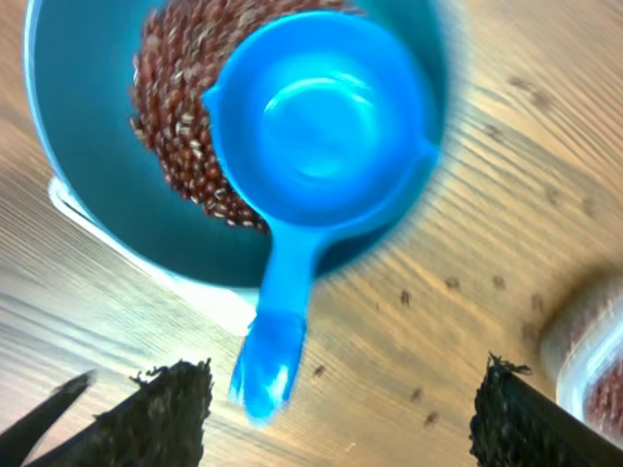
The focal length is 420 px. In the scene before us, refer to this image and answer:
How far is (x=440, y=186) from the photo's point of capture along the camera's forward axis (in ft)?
0.888

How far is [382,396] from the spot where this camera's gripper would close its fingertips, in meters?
0.232

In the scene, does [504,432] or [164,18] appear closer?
[504,432]

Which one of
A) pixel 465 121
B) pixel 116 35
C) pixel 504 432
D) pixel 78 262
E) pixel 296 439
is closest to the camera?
pixel 504 432

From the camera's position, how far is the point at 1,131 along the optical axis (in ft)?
0.903

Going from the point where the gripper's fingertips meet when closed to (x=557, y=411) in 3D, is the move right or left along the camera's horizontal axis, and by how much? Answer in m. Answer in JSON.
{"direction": "right", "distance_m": 0.033}

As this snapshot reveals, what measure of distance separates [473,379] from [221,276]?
212 mm

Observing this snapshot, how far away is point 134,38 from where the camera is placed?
0.674 ft

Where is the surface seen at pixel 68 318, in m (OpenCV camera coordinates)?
(-0.165, 0.058, 0.302)

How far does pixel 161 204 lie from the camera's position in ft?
0.701

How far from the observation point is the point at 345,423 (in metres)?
0.312

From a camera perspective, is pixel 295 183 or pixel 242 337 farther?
pixel 242 337

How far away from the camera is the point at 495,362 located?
297 mm

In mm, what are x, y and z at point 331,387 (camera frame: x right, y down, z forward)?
(15, 112, 306)

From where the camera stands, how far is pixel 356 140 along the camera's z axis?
21.2cm

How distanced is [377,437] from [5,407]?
26.8 cm

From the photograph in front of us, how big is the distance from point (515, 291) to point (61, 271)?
0.310 metres

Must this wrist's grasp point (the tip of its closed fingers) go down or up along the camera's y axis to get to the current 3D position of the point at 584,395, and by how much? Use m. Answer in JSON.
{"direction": "down", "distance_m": 0.055}

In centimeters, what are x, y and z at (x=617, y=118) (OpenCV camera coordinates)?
(20.0, -7.5, 25.6)

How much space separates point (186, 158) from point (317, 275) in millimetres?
94

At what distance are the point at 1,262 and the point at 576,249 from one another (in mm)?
388

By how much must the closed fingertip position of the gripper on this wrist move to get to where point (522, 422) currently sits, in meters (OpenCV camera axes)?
(0.030, 0.000, -0.022)

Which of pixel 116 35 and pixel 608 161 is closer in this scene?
pixel 116 35

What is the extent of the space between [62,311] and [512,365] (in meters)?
0.318

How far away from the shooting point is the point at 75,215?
0.887 feet

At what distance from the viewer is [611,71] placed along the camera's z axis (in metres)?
0.250

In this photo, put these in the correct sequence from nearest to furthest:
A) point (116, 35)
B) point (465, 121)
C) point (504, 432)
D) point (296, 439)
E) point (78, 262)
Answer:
point (504, 432) → point (116, 35) → point (465, 121) → point (78, 262) → point (296, 439)
